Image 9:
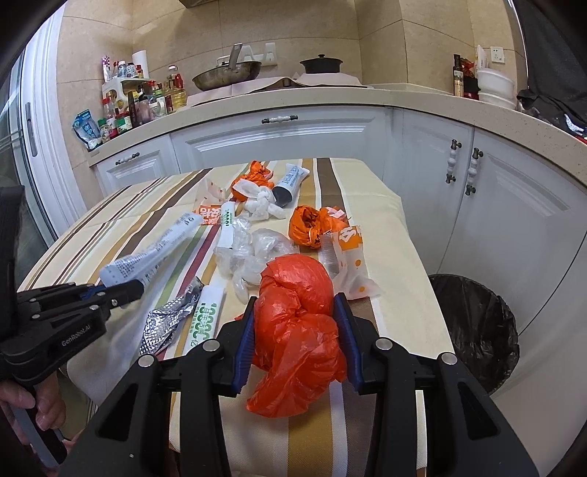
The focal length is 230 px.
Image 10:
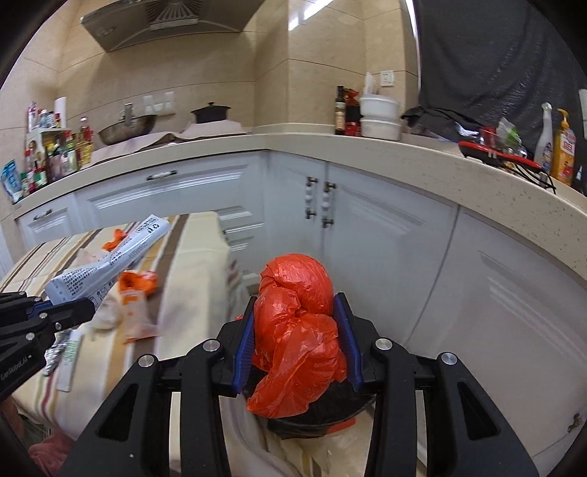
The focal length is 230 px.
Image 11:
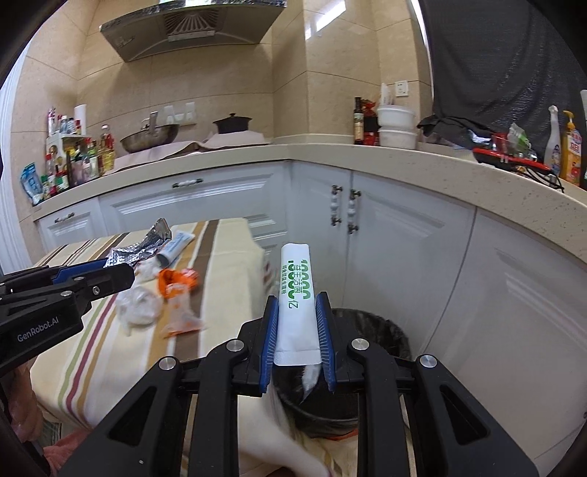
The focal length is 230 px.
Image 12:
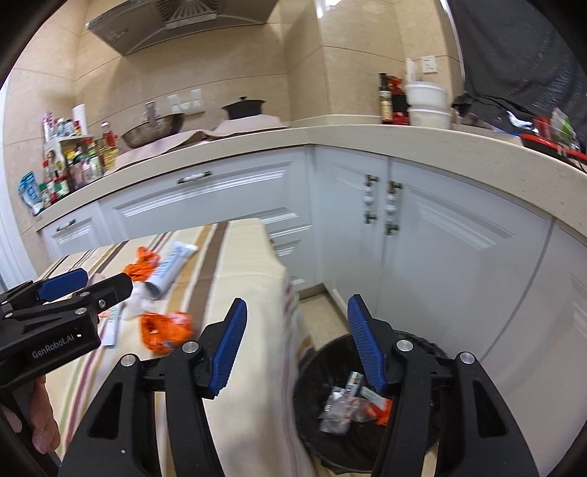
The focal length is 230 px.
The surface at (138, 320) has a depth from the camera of 225 mm.
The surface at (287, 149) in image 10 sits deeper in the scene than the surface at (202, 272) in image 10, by 330 mm.
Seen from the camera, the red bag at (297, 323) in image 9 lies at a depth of 92 mm.
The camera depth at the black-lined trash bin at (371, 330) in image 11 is 454 mm.
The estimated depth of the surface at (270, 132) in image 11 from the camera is 1300 mm.
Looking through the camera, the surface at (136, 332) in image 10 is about 178 mm away.
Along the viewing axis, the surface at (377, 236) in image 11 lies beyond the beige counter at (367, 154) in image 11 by 78 mm.
